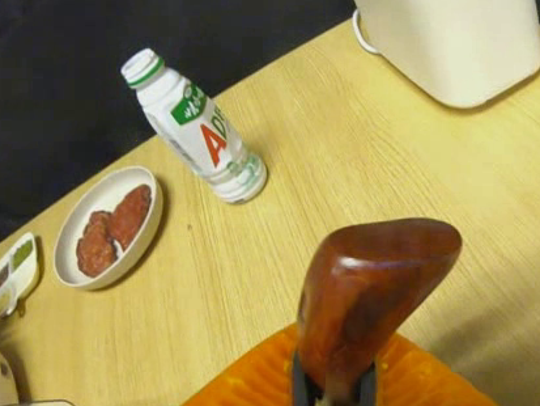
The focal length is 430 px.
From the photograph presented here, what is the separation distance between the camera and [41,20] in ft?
1.723

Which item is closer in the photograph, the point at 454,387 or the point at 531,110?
the point at 454,387

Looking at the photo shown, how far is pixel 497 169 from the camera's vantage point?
29.3 centimetres

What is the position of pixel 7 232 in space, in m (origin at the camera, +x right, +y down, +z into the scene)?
(-0.586, 0.099, 0.799)

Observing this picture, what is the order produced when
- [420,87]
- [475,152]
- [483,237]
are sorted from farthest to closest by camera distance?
[420,87], [475,152], [483,237]

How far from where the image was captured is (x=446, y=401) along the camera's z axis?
0.093 metres

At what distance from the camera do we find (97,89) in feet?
2.096

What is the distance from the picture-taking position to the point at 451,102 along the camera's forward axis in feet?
1.080

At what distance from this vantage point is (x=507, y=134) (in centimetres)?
30.5

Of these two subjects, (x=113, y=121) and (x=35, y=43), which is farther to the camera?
(x=113, y=121)

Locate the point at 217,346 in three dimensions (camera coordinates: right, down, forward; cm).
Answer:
(-4.7, 13.8, 33.6)

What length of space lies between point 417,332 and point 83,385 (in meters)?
0.354

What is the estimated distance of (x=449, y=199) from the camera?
0.304 meters

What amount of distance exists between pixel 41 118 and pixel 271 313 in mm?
578

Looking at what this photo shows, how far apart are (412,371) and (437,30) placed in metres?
0.274

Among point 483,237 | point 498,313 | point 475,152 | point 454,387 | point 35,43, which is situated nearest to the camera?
point 454,387

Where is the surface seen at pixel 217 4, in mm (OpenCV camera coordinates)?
(-90, -341, 579)

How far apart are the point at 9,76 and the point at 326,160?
0.558 meters

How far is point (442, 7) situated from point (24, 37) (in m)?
0.612

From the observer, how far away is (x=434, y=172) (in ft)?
1.072

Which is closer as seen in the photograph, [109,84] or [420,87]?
[420,87]

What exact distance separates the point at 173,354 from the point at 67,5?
557mm

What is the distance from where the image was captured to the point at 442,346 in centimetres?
23.8
